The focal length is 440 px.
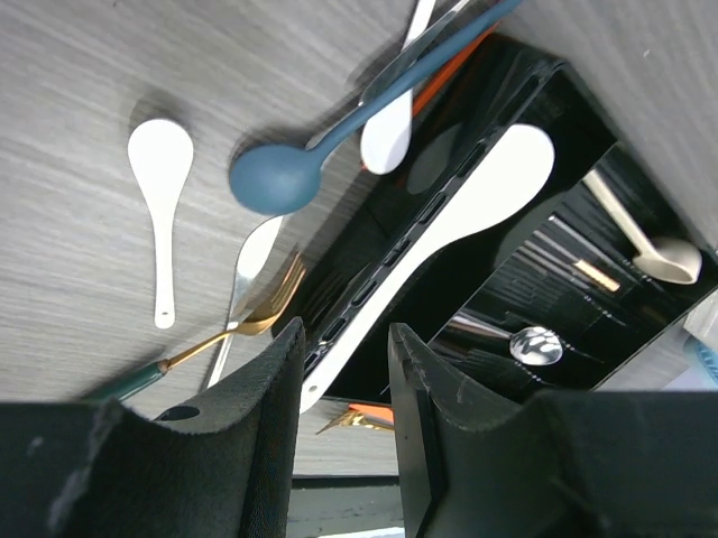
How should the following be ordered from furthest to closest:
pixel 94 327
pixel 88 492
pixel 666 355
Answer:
pixel 666 355 → pixel 94 327 → pixel 88 492

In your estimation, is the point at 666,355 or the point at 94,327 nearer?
the point at 94,327

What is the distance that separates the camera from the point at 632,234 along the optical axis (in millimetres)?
326

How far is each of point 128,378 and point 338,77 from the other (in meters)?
0.210

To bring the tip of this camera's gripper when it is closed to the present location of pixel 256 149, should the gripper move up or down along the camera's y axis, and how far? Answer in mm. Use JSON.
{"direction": "up", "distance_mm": 73}

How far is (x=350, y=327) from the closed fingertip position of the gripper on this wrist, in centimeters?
9.1

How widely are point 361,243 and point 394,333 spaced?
0.369ft

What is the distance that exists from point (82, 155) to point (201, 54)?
0.066 metres

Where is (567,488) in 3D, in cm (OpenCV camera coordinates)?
(1.6, 1.7, 3.4)

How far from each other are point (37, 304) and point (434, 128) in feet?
0.713

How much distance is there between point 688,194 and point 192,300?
15.46 inches

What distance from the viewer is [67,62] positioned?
0.530 feet

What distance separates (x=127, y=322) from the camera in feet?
0.801

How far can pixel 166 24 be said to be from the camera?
6.50 inches

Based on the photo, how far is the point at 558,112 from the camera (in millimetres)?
245

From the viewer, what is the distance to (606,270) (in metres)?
0.374

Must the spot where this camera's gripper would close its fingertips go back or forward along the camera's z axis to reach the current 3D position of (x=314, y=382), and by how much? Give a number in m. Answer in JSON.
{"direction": "forward", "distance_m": 0.096}

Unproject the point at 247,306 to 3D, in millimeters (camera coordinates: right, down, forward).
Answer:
(-68, 21, 267)

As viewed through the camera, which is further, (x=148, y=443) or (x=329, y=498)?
(x=329, y=498)

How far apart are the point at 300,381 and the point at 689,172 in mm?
370

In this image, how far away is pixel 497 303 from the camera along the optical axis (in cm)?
34.7

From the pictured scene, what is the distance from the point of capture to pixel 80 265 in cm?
21.3

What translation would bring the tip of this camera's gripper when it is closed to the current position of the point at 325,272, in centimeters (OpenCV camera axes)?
(-1.6, -1.7, 10.3)

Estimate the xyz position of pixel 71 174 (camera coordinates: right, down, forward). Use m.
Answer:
(-0.123, -0.042, 0.186)

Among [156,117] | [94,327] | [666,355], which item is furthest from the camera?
[666,355]

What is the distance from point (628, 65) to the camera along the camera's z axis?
25.5cm

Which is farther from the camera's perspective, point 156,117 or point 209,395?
point 156,117
